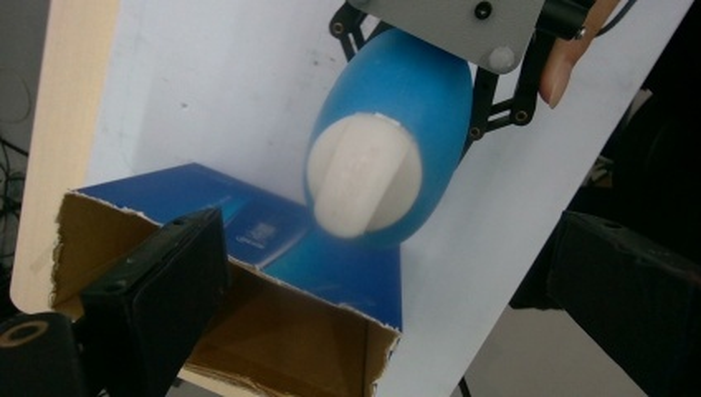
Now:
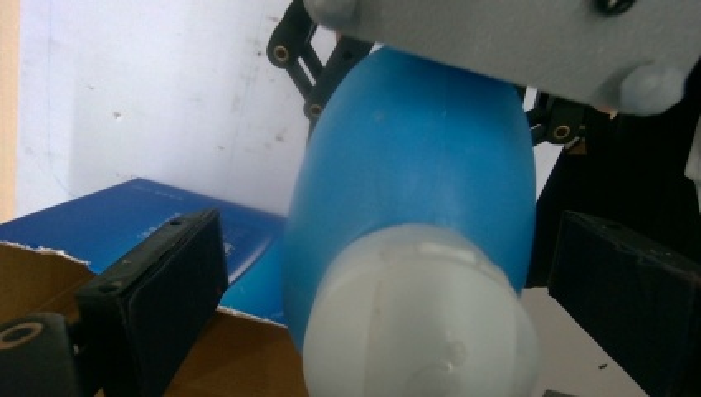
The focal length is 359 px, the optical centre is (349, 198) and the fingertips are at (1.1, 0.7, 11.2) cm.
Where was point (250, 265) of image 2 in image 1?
[292, 246]
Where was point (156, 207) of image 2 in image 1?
[208, 189]
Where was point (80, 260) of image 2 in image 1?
[155, 222]
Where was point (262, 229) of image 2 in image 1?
[301, 219]
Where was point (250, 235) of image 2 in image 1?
[291, 223]
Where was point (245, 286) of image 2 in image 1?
[288, 263]
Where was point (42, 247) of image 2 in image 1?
[126, 207]
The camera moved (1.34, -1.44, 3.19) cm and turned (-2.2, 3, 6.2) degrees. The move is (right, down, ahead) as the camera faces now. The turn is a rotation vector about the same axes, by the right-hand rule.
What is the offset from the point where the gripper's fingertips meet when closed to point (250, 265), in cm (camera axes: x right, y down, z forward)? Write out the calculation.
Same point in image 1: (292, 246)
Lens distortion: small
Without the rotation = (292, 246) rotated by (2.2, -3, -6.2) degrees = (278, 239)
Disparity in x = 278 - 250 = 28 px
Pixels from centre = 278 - 349 = -71 px
Depth = (focal length * move right - pixels from centre * move ahead) / disparity = (359 * 1.34 - (-71) * 3.19) / 28 = (481.06 - (-226.49)) / 28 = 707.55 / 28 = 25.3 cm
Right of the camera = (x - centre x) * depth / focal length = (250 - 349) * 25.3 / 359 = -7.0 cm
Down from the camera = (y - centre y) * depth / focal length = (265 - 198) * 25.3 / 359 = 4.7 cm
Offset = (right, down, depth) - fingertips = (-7.0, 4.7, 25.3) - (1.1, 0.7, 11.2) = (-8.1, 4.0, 14.1) cm
If I closed now, would that point be between the fingertips? no
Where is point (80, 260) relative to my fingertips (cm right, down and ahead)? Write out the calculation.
Same point in image 1: (155, 222)
Lens distortion: small
Without the rotation = (155, 222) rotated by (2.2, -3, -6.2) degrees = (134, 231)
Disparity in x = 134 - 80 = 54 px
Pixels from centre = 134 - 349 = -215 px
Depth = (focal length * move right - pixels from centre * move ahead) / disparity = (359 * 1.34 - (-215) * 3.19) / 54 = (481.06 - (-685.85)) / 54 = 1166.91 / 54 = 21.6 cm
Right of the camera: about -16.4 cm
Down from the camera: about 3.8 cm
Offset = (right, down, depth) - fingertips = (-16.4, 3.8, 21.6) - (1.1, 0.7, 11.2) = (-17.5, 3.1, 10.4) cm
If I closed now, would that point be between the fingertips? no
